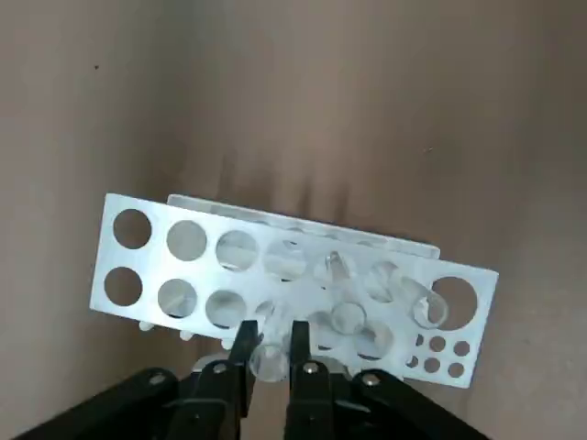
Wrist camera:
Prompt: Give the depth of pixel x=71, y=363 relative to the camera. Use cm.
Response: roughly 31 cm

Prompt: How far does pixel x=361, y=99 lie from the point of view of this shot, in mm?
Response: roughly 281 mm

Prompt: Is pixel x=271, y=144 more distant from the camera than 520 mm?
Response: no

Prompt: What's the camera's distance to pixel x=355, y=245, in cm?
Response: roughly 20 cm

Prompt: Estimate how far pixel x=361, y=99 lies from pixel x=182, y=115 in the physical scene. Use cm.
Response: roughly 14 cm

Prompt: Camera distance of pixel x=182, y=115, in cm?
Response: roughly 29 cm

